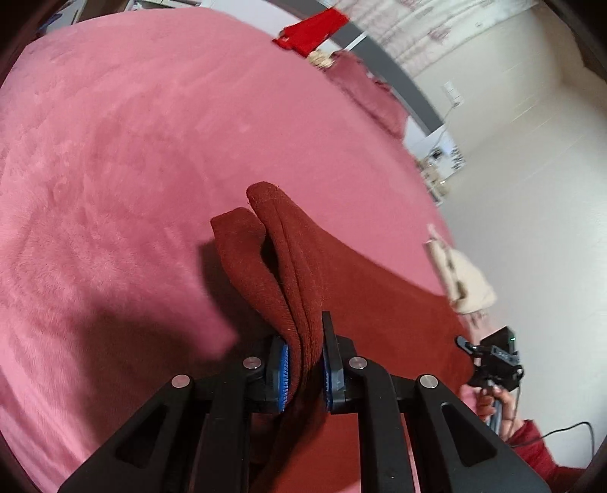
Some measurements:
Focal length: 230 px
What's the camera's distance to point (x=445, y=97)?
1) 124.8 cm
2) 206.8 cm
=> 1
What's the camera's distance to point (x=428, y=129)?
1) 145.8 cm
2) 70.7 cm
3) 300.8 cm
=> 1
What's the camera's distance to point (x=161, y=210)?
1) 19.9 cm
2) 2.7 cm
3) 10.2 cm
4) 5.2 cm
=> 3
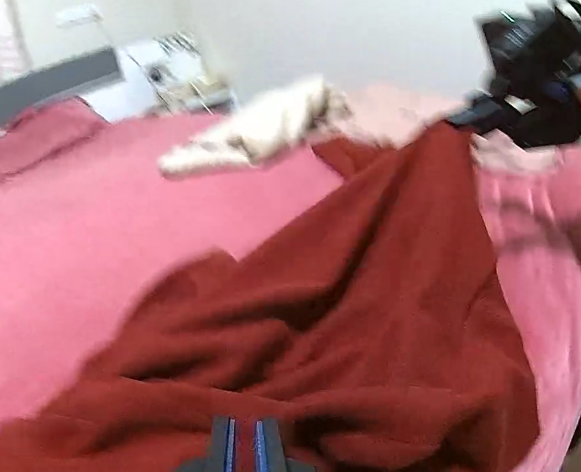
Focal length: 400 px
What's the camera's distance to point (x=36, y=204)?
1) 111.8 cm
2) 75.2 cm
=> 2
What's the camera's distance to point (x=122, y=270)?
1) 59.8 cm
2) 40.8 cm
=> 2
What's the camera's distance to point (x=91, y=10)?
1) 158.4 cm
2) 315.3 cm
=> 1
